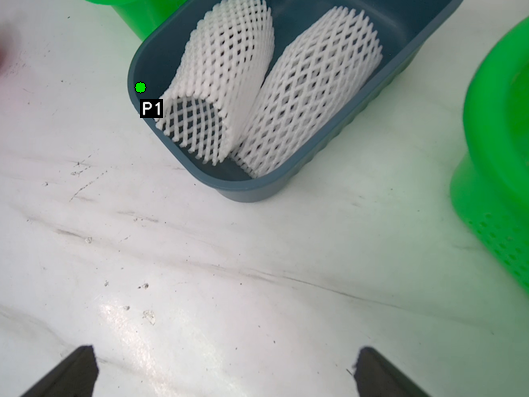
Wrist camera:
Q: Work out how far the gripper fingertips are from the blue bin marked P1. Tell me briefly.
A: The distance from the fingertips to the blue bin marked P1 is 21.0 cm.
